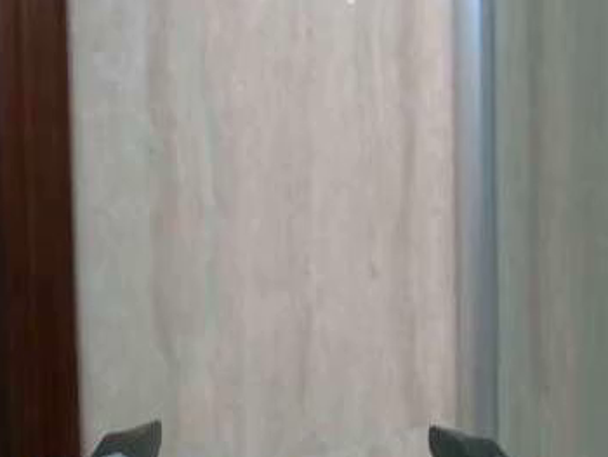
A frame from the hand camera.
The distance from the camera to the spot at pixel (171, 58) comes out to 565 mm.
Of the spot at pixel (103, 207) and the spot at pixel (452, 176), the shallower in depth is the spot at pixel (103, 207).
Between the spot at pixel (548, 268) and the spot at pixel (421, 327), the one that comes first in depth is the spot at pixel (421, 327).
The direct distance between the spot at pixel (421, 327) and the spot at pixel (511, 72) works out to 292 mm.
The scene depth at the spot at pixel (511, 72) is 795 mm.
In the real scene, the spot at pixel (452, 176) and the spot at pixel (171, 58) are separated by 389 mm, point to point.
